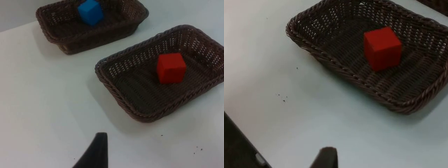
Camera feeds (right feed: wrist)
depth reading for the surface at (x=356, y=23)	0.617 m
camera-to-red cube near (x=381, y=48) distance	0.487 m
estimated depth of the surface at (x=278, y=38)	0.626 m
